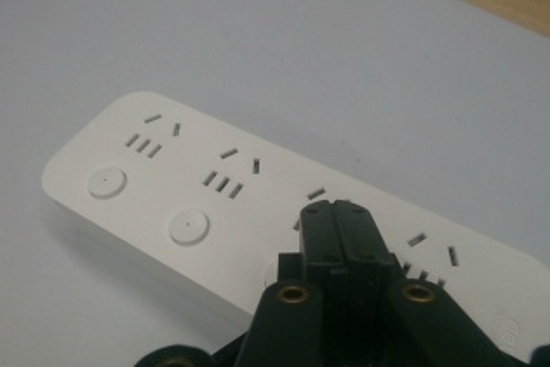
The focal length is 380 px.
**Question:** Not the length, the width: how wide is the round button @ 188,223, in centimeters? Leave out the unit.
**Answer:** 1.4

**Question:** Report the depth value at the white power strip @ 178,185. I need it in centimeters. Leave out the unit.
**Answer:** 15.2

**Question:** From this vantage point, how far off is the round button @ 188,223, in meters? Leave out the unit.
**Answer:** 0.142

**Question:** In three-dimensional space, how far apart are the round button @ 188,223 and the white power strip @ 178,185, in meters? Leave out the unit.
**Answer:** 0.020

